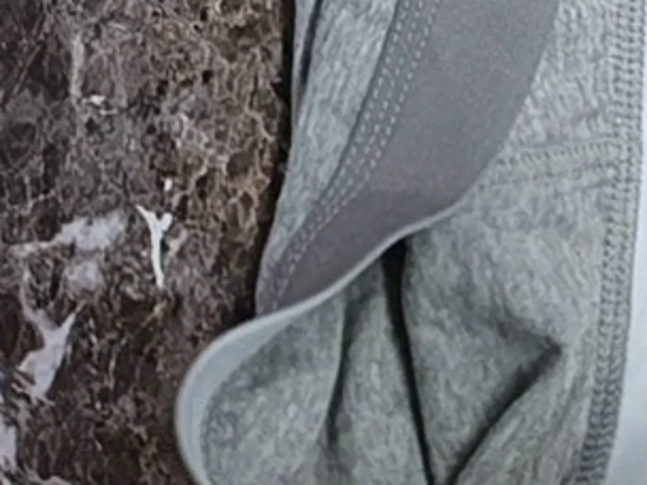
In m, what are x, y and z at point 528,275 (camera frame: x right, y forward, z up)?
(0.038, 0.131, -0.006)

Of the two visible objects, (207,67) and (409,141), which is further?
(207,67)

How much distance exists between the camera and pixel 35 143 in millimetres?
161

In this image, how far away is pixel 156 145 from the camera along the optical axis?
157 mm

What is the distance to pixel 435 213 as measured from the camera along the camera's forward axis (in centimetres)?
13.3

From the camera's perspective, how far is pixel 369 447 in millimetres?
136

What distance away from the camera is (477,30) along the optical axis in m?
0.137

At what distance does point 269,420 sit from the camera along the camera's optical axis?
13.1 cm

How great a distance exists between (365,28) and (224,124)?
0.123 feet

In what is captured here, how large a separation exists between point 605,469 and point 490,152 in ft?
0.211

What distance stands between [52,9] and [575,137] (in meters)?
0.128

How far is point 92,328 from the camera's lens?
150 mm

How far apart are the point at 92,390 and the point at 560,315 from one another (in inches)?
3.78

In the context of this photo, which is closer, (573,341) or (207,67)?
(573,341)

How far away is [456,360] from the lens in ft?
0.430

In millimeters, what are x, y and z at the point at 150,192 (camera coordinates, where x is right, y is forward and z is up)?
(-38, 155, 11)

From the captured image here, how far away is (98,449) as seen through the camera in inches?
5.69

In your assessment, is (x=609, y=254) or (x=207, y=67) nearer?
(x=609, y=254)

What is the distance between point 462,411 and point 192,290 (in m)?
0.060

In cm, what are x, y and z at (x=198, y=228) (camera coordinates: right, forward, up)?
(-2.6, 15.2, 0.3)
